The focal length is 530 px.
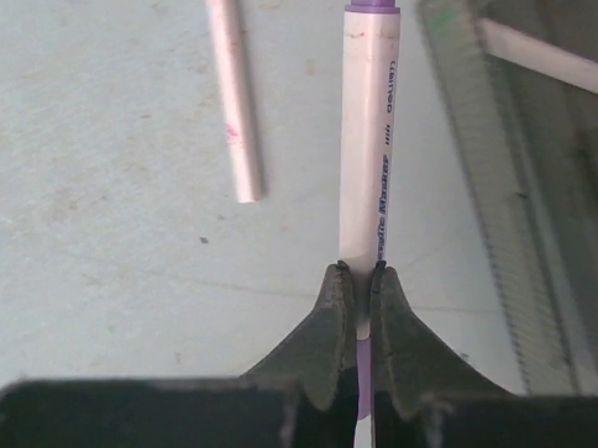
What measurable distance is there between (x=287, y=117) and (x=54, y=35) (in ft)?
0.370

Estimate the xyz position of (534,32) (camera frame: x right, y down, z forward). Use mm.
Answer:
(105, -86, 224)

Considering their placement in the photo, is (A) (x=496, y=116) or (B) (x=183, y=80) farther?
(B) (x=183, y=80)

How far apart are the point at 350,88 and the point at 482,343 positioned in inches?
9.00

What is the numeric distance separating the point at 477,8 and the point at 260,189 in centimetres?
14.2

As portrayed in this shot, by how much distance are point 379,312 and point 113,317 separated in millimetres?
208

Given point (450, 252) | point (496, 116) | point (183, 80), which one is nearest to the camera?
point (496, 116)

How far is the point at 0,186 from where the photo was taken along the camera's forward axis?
0.268 m

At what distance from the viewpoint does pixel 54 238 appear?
273 mm

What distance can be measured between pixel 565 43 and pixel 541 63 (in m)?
0.019

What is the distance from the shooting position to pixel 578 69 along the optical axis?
21.7 centimetres

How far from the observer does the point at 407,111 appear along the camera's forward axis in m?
0.282

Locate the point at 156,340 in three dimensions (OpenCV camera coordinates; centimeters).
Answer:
(-7.1, 5.9, 28.4)

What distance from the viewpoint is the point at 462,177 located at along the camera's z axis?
28.9 centimetres

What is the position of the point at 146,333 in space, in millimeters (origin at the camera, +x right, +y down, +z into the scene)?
(-76, 56, 283)

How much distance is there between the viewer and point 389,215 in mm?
288

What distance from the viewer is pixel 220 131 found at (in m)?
0.274

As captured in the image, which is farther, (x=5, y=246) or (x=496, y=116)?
(x=5, y=246)

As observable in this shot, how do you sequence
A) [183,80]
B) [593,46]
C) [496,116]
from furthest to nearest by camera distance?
[183,80], [593,46], [496,116]

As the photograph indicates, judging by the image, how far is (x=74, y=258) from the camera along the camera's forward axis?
0.902ft

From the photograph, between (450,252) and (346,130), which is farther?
(450,252)

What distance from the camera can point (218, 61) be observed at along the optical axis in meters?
0.267

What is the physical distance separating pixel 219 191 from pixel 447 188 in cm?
12.3
